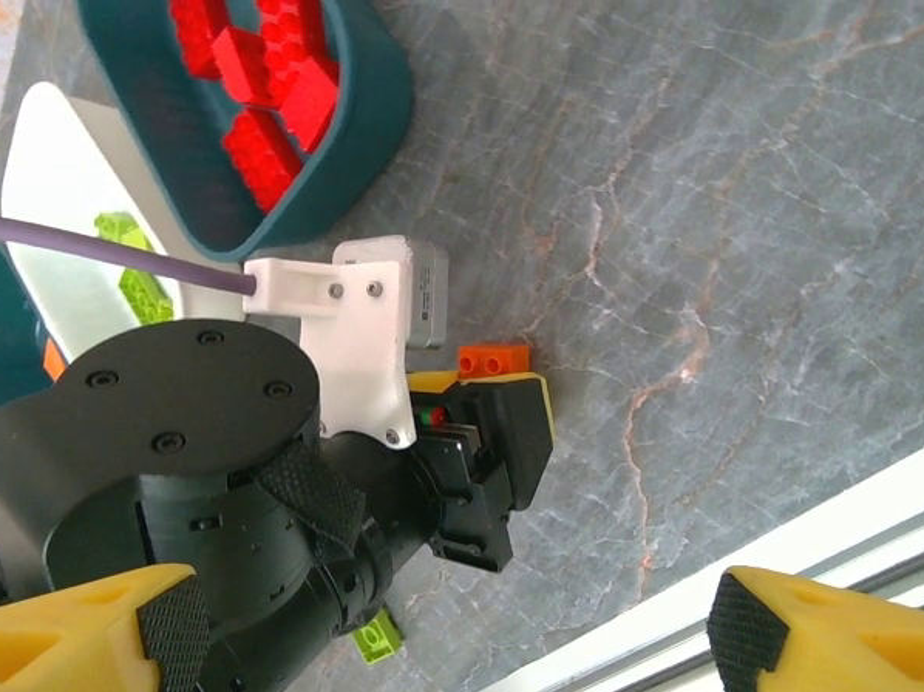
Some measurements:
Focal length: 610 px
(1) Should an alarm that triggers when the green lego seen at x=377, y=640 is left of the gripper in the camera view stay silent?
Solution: no
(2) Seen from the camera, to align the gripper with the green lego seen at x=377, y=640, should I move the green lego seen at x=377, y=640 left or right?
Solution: right
